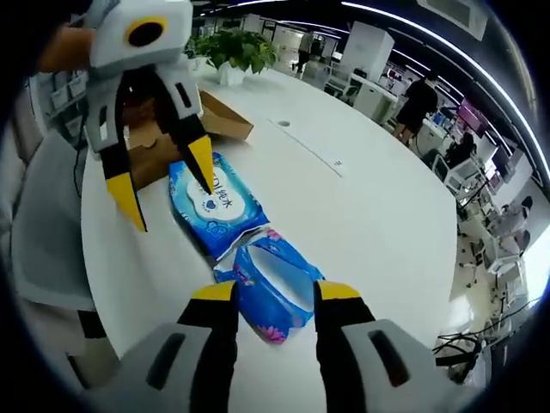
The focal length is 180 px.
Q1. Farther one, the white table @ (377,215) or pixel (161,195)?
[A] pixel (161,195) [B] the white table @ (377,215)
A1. [B]

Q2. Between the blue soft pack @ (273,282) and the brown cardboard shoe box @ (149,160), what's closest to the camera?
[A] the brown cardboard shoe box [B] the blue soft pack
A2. [B]

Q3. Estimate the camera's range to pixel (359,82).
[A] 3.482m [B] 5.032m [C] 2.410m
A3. [C]

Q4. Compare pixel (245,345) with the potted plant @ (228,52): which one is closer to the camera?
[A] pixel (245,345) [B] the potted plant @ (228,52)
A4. [A]

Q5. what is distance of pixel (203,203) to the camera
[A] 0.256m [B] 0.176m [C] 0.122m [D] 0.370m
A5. [A]

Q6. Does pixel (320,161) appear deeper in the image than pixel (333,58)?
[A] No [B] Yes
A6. [A]

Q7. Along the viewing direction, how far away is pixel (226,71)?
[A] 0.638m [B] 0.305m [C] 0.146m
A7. [A]

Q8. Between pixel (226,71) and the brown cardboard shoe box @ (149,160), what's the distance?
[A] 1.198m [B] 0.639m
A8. [B]

